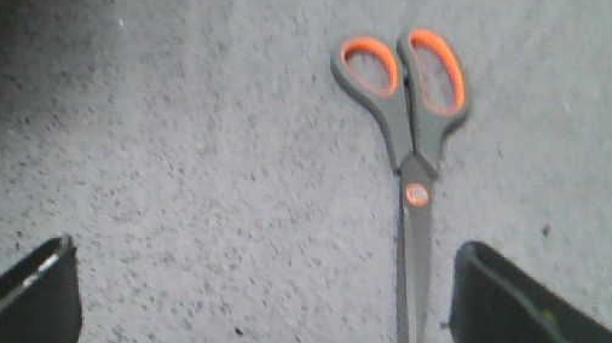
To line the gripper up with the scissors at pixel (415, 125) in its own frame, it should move 0.076 metres right and 0.043 metres down.
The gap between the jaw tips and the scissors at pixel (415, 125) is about 0.213 metres.
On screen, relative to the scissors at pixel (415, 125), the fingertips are lower.
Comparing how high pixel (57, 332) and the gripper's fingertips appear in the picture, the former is lower.
